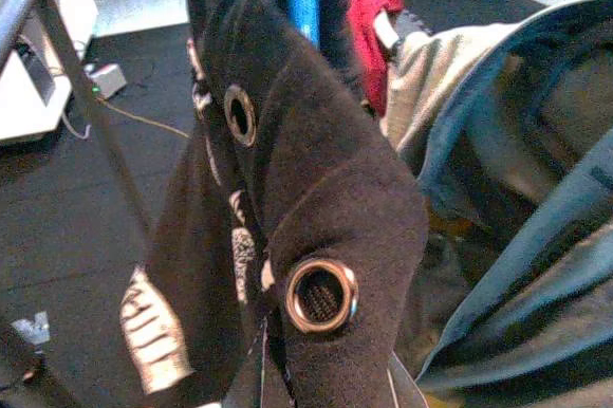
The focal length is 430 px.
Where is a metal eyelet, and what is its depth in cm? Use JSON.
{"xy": [243, 132], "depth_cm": 9.8}
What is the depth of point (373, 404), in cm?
6.7
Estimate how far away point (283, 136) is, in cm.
8.2
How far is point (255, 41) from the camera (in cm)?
9.1
